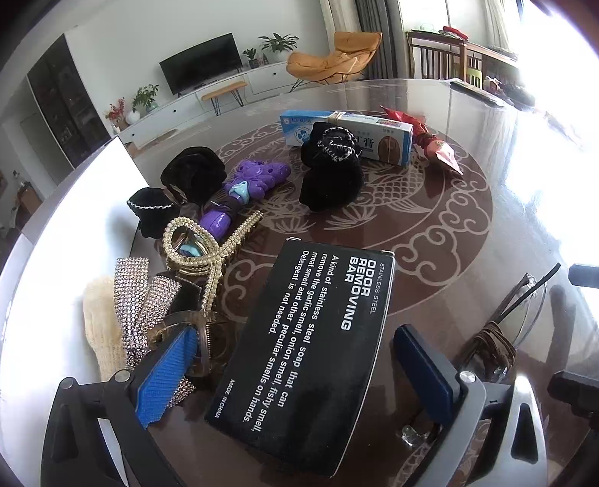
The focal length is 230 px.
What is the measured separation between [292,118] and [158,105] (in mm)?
2903

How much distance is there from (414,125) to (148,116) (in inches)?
113.59

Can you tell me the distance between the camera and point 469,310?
0.113 m

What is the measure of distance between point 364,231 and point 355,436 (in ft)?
0.439

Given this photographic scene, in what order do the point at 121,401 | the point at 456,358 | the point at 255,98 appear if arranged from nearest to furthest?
the point at 121,401, the point at 456,358, the point at 255,98

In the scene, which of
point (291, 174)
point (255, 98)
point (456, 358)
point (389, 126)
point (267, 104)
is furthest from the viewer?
point (255, 98)

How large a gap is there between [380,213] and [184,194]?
0.582 ft

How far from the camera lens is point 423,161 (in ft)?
0.697

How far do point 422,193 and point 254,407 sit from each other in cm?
19.7

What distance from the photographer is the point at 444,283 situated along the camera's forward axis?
128mm

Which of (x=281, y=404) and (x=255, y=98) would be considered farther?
(x=255, y=98)

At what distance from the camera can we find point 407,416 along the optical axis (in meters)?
0.086

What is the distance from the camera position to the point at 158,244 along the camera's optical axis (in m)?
0.207

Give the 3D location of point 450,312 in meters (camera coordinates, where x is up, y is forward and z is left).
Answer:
(-0.040, 0.116, -0.092)

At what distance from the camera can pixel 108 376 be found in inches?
3.62

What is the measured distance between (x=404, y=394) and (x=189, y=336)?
0.113 m

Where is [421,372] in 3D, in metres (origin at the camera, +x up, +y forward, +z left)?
(-0.050, 0.073, -0.049)

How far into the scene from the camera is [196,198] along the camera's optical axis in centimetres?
21.5

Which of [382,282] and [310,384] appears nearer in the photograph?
[310,384]

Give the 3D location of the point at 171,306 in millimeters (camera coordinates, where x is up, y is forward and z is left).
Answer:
(-35, 117, 74)

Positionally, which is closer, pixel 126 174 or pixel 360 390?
pixel 360 390

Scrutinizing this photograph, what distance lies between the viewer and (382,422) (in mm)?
87

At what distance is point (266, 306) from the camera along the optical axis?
0.338 ft
